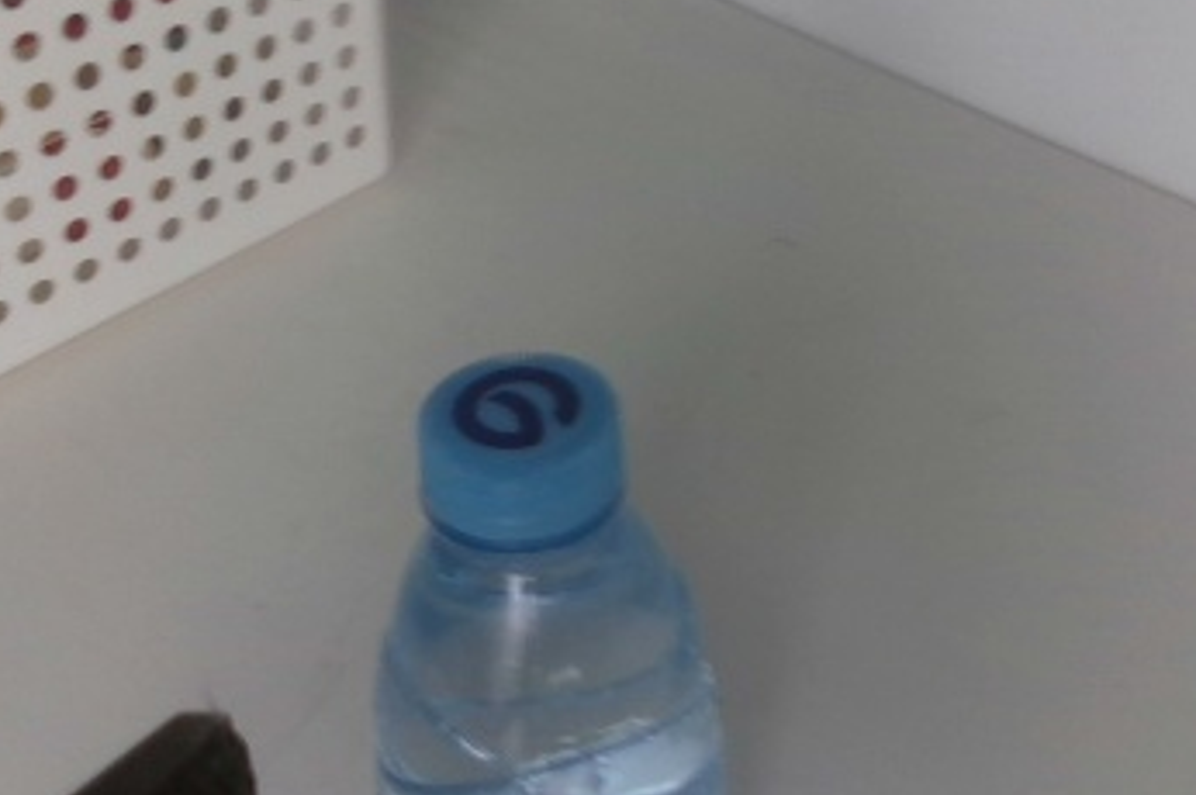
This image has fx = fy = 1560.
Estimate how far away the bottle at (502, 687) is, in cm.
26.5
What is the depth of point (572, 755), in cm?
25.3
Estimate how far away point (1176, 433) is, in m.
0.481
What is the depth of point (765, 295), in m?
0.544
